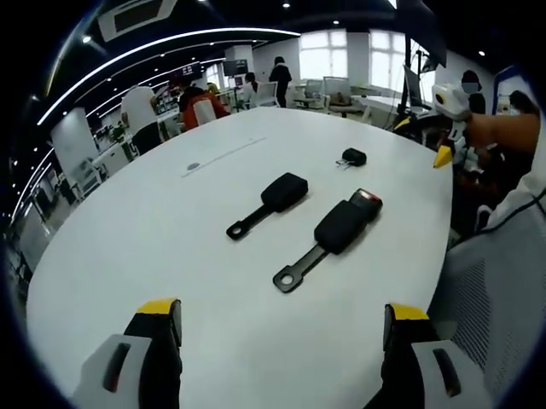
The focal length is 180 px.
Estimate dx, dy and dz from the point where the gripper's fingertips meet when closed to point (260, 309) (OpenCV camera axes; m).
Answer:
(-0.026, 0.046, 0.071)

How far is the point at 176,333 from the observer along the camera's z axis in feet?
0.228

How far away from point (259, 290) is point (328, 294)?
0.270 ft

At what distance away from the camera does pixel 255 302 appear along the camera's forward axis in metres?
0.193

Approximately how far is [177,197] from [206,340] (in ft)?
0.998

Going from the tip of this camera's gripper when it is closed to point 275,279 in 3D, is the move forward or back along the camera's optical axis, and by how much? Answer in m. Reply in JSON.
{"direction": "forward", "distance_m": 0.095}

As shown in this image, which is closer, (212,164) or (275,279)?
(275,279)

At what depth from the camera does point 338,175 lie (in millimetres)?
366

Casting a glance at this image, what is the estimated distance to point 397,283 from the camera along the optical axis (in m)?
0.190

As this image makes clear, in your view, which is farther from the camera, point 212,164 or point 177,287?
point 212,164

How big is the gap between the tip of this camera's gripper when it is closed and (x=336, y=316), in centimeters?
9.7

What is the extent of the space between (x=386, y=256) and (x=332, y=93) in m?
3.722

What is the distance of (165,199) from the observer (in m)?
0.350

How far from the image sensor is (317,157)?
1.418 feet

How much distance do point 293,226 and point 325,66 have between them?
18.216 feet

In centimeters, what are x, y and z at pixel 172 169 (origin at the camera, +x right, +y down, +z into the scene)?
(-32.5, -14.6, 46.1)

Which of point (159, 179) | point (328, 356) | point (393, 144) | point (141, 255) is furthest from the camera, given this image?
point (393, 144)

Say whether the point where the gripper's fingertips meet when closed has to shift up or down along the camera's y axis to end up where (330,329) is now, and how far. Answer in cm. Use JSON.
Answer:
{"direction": "down", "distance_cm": 6.2}

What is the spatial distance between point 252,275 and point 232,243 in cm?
6.3

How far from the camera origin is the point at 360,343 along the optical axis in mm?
147

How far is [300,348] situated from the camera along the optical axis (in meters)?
0.153

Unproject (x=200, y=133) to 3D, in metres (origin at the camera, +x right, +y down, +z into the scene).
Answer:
(-0.375, -0.396, 0.714)

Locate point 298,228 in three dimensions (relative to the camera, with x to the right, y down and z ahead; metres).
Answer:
(0.026, 0.016, 0.269)

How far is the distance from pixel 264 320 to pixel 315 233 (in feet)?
0.425

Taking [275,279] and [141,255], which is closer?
[275,279]

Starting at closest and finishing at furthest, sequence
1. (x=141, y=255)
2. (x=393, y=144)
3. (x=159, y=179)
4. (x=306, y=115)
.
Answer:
1. (x=141, y=255)
2. (x=159, y=179)
3. (x=393, y=144)
4. (x=306, y=115)

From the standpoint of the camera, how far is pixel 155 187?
40.0 cm
